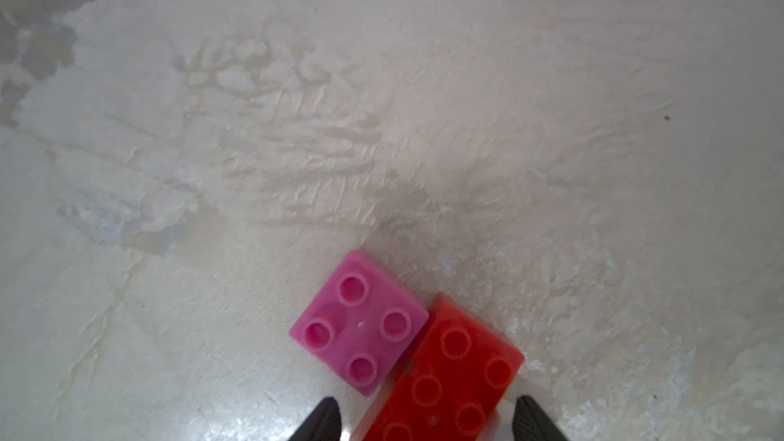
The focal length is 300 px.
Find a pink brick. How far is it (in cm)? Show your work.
Location: (364, 318)
Edges: (327, 364), (396, 278)
Size in the image = √((396 - 327)² + (364 - 278)²) = 110 px
Actual size ≈ 3.3 cm
Distance from the camera = focal length · actual size / size in the image = 300 · 3.3 / 110 = 9.0 cm
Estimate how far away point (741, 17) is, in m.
0.121
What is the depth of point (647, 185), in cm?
12.1
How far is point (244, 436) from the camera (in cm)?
11.3
